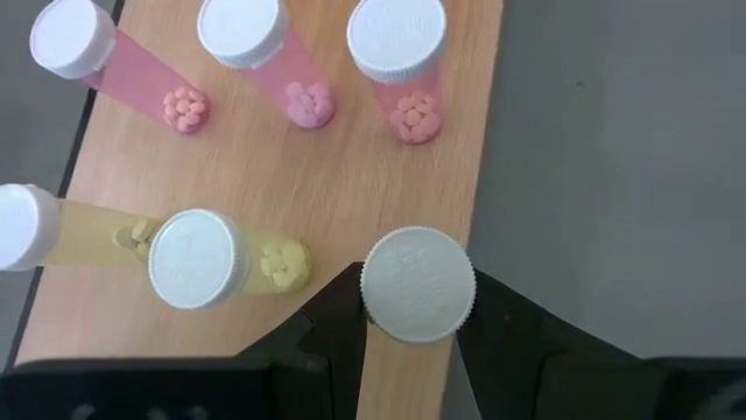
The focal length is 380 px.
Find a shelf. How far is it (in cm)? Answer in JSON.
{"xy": [339, 176], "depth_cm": 15.9}
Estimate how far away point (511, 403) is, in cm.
6.9
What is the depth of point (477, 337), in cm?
8.4
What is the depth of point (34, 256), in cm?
11.3
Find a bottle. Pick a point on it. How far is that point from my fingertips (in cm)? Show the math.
Where the fingertips would meet: pixel (411, 280), depth ≈ 11.0 cm
Bottle: pixel (416, 284), depth ≈ 9.0 cm
Forward = object depth - fingertip depth = 9.0 - 11.0 = -2.0 cm
Right of the fingertips ≈ 0.0 cm
Down from the fingertips ≈ -0.2 cm
Total distance = sqrt(forward^2 + right^2 + down^2) = sqrt((-2.0)^2 + 0.0^2 + (-0.2)^2) = 2.0 cm
